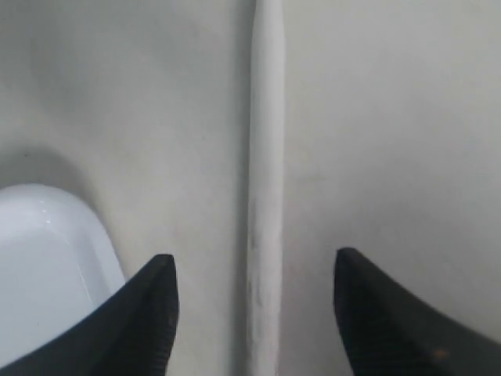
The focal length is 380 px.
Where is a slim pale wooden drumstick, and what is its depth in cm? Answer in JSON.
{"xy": [266, 157], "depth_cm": 17.4}
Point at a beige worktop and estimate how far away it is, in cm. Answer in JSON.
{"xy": [391, 117], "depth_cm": 18.1}
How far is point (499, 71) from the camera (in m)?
0.186
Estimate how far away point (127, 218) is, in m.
0.170
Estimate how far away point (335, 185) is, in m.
0.177
